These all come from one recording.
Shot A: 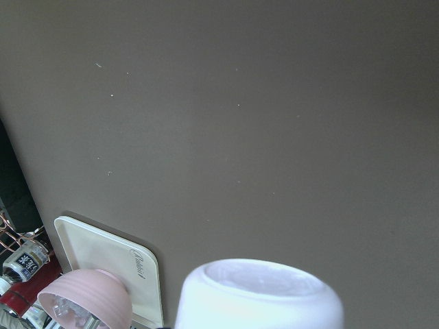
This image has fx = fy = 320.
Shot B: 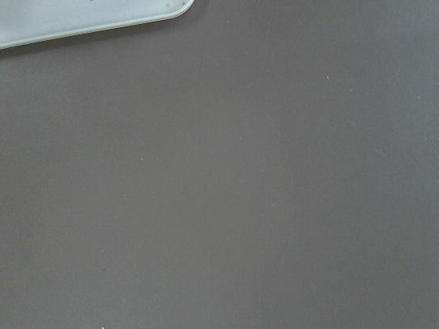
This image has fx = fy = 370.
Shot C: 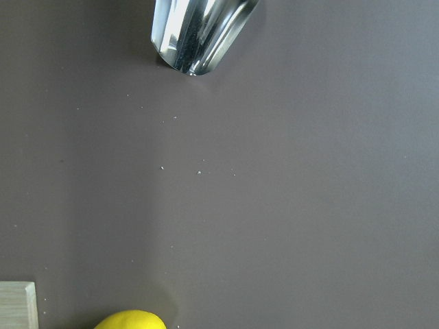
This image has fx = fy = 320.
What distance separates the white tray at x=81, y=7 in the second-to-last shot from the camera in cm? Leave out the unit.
39.2
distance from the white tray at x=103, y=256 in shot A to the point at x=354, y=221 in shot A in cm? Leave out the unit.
47.6
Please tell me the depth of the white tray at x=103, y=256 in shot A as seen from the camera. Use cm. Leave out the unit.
62.2
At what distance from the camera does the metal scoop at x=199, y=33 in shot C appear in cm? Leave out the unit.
30.8
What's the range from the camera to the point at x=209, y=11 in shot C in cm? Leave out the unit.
30.2
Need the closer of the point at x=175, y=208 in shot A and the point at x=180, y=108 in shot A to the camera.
point at x=180, y=108 in shot A
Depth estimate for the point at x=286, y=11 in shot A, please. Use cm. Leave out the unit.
25.6
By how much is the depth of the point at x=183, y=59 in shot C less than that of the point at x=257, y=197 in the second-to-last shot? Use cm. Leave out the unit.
6.1
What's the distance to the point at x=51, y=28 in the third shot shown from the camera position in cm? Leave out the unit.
32.6
